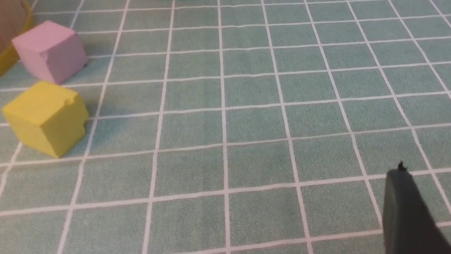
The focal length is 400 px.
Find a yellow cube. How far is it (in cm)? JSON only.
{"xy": [46, 114], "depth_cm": 26.5}
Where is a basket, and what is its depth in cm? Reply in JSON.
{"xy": [15, 19], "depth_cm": 35.4}
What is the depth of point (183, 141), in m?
0.30
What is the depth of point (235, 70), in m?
0.36
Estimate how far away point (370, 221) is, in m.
0.25
